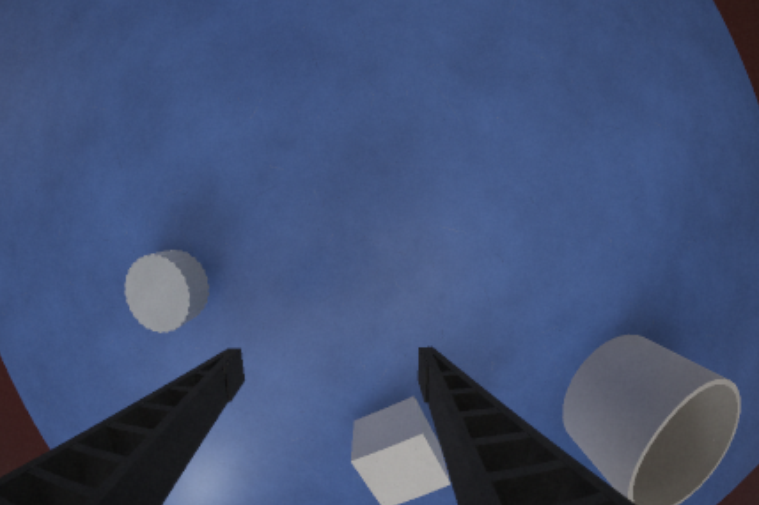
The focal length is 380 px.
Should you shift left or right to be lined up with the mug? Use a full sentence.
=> The mug is positioned to the gripper's right.
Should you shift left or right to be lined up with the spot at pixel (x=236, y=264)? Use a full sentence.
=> The spot at pixel (x=236, y=264) is positioned to the gripper's left.
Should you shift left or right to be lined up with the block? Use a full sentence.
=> The block is positioned to the gripper's right.
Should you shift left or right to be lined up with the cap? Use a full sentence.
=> The cap is positioned to the gripper's left.
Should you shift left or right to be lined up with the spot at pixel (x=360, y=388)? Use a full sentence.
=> The spot at pixel (x=360, y=388) is positioned to the gripper's right.
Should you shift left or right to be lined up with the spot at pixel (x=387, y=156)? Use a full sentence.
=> The spot at pixel (x=387, y=156) is positioned to the gripper's right.
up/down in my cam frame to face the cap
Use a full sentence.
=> For pointing at the cap, the required shift in the wrist image is up.
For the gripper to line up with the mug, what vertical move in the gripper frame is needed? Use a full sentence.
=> In the gripper frame, the vertical correction needed to align with the mug is 3.7 cm down.
